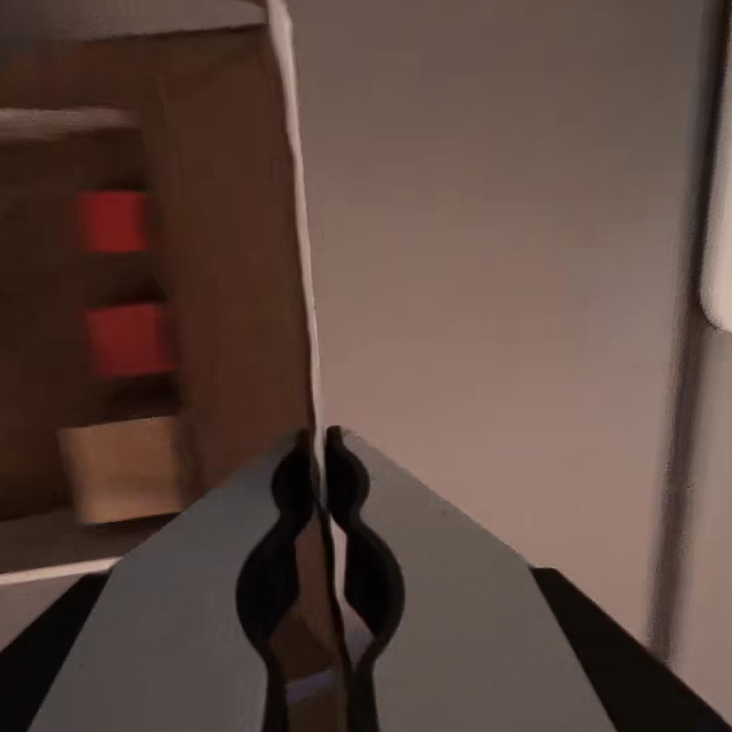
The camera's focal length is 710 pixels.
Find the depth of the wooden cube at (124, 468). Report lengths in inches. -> 10.4 inches
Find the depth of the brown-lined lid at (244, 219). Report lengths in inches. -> 6.5 inches
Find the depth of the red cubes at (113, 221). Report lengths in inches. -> 10.5 inches
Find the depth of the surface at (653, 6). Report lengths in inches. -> 13.8 inches
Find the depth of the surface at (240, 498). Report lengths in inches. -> 4.3 inches
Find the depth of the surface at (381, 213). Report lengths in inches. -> 12.8 inches
